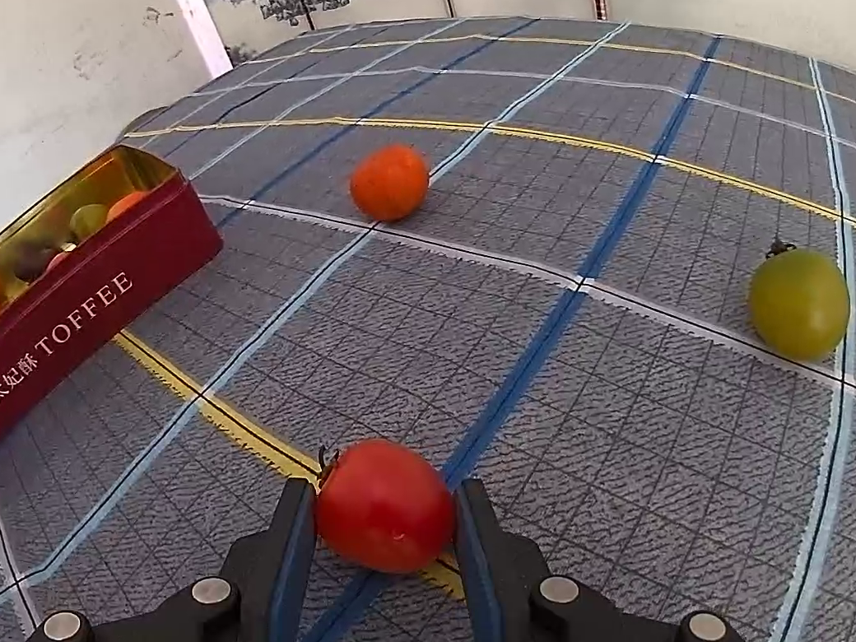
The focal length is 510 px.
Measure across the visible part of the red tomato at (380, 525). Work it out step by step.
True span ~ 3.0 cm
Edge pixels: (366, 568), (406, 447)
Span in pixels = sqrt((406 - 366)**2 + (568 - 447)**2) = 127 px
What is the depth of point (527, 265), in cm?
18.7
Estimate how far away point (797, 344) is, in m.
0.117
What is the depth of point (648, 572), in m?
0.105
